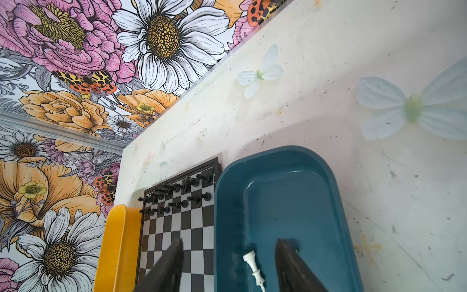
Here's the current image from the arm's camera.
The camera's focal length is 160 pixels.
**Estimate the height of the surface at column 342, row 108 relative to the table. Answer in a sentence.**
The surface at column 342, row 108 is 0 mm above the table.

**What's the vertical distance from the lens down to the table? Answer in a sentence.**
The camera is 255 mm above the table.

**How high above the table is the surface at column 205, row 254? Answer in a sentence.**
Relative to the table, the height of the surface at column 205, row 254 is 20 mm.

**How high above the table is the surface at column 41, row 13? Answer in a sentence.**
The surface at column 41, row 13 is 328 mm above the table.

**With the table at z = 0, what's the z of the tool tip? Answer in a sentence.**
The fingertips are 174 mm off the table.

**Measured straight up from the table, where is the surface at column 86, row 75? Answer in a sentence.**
The surface at column 86, row 75 is 227 mm above the table.

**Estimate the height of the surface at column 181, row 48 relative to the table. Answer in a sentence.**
Measured up from the table, the surface at column 181, row 48 is at 83 mm.

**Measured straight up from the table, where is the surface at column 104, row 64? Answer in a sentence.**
Measured up from the table, the surface at column 104, row 64 is at 203 mm.

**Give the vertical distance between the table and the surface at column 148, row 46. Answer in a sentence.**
Measured up from the table, the surface at column 148, row 46 is at 144 mm.

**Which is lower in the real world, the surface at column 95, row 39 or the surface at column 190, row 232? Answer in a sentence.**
The one that's lower is the surface at column 190, row 232.

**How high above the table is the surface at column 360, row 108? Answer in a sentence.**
The surface at column 360, row 108 is 0 mm above the table.

